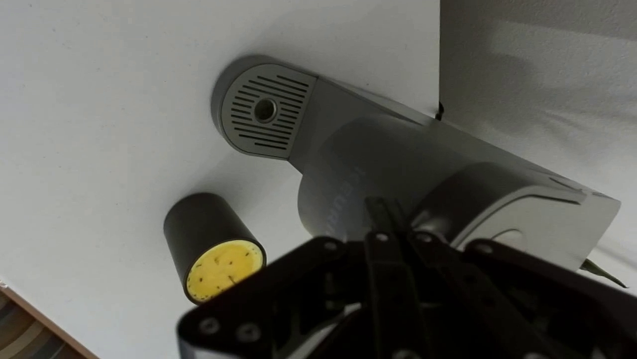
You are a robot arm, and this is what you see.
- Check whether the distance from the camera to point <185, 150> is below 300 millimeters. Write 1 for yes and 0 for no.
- 0
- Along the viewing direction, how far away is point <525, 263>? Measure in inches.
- 4.4 inches.
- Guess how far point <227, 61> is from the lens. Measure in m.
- 0.389 meters.
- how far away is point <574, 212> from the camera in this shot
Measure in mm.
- 240 millimeters.
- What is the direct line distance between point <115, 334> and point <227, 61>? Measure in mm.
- 380 millimeters.
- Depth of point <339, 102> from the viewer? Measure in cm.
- 38.7 centimeters.
